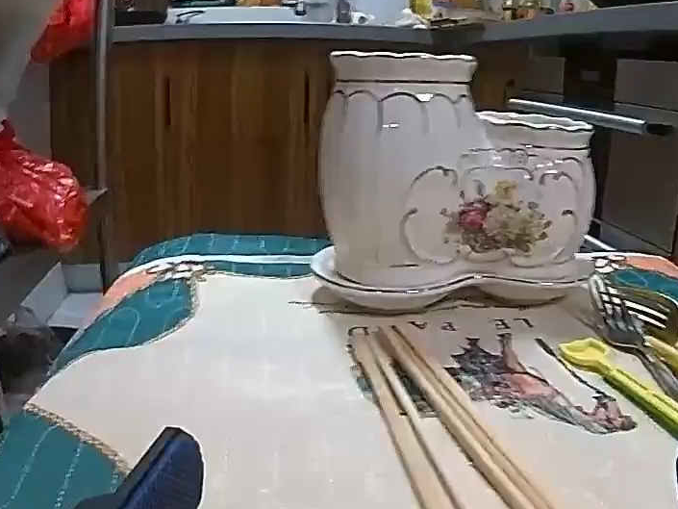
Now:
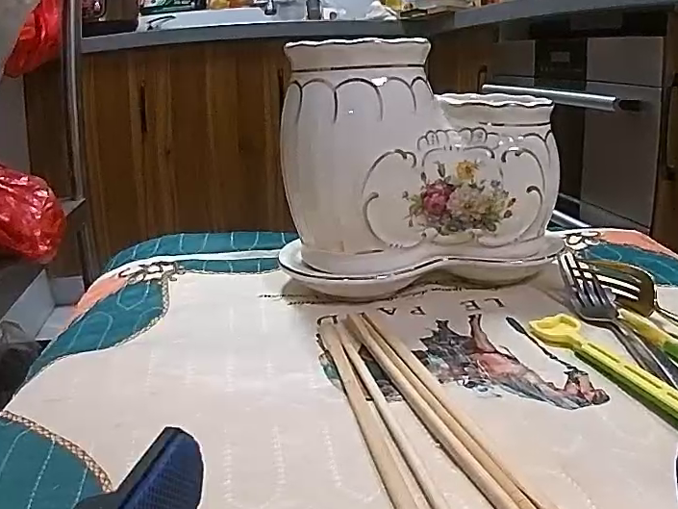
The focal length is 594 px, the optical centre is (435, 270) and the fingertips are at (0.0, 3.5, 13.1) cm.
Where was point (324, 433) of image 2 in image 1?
[361, 445]
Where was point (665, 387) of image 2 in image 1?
out of view
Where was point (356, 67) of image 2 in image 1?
[402, 81]
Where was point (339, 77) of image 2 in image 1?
[384, 90]
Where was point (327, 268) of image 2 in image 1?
[360, 279]
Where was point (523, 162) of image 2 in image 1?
[561, 185]
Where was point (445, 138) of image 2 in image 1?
[486, 157]
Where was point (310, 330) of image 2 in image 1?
[341, 340]
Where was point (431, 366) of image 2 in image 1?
[463, 383]
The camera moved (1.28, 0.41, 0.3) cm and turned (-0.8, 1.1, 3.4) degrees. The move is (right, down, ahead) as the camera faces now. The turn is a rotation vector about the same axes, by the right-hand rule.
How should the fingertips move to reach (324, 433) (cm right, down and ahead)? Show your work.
Match in image 1: (361, 445)
Lens distortion: small
Corrected for the turn = (361, 445) rotated by (0.8, -1.1, -3.4) degrees = (360, 441)
Disparity in x = 360 − 324 = 36 px
Pixels from centre = 360 − 435 = -75 px
Depth = (focal length × move right − pixels from centre × move ahead) / disparity = (594 × 1.28 − (-75) × 0.3) / 36 = (760.32 − (-22.5)) / 36 = 782.82 / 36 = 21.7 cm
Right of the camera ≈ -4.2 cm
Down from the camera ≈ 6.2 cm
From the fingertips = (right, down, depth) − fingertips = (-4.2, 6.2, 21.7) − (0.0, 3.5, 13.1) = (-4.2, 2.7, 8.6) cm
Would closing now pinch that exact spot? no
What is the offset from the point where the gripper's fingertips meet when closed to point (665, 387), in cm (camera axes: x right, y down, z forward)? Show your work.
Match in image 1: out of view, so can't triangulate
Depth by eye ≈ 23.9 cm
Right of the camera ≈ 10.0 cm
Down from the camera ≈ 5.0 cm
From the fingertips = (right, down, depth) − fingertips = (10.0, 5.0, 23.9) − (0.0, 3.5, 13.1) = (10.0, 1.5, 10.8) cm
Would closing now pinch that exact spot? no
